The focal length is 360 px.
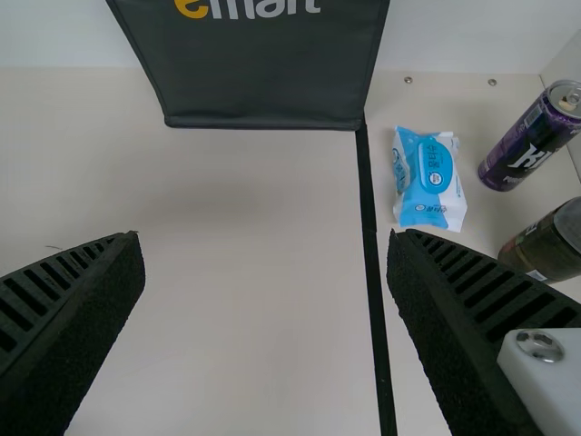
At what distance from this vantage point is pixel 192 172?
0.51 metres

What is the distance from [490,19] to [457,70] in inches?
3.63

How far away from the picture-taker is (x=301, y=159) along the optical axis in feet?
1.71

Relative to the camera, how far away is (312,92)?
48.0cm

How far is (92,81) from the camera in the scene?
57.6 centimetres

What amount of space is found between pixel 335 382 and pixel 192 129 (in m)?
0.40

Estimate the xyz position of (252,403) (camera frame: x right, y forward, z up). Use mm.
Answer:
(-42, 385, -202)

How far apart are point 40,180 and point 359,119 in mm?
466

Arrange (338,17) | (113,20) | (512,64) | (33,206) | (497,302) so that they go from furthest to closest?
(512,64) > (113,20) > (33,206) > (338,17) > (497,302)

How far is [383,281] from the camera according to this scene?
0.45 m

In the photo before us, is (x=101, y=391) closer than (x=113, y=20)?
Yes

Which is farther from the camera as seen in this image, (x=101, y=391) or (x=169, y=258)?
(x=169, y=258)

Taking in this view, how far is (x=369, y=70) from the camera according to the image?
44.7 cm

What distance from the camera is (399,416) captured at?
383 mm

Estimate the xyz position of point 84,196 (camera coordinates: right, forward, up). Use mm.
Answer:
(-285, 488, 29)

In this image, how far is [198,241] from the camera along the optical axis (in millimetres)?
464

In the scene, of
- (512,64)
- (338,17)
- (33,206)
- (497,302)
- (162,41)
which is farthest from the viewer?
(512,64)

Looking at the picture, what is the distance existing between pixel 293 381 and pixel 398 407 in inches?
4.60

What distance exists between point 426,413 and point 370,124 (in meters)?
0.39

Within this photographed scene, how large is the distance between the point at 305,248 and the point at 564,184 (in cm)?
39.1

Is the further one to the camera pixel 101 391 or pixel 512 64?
pixel 512 64

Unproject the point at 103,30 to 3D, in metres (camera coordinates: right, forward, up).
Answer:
(-0.284, 0.532, 0.282)

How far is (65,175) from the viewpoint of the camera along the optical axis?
1.646 ft
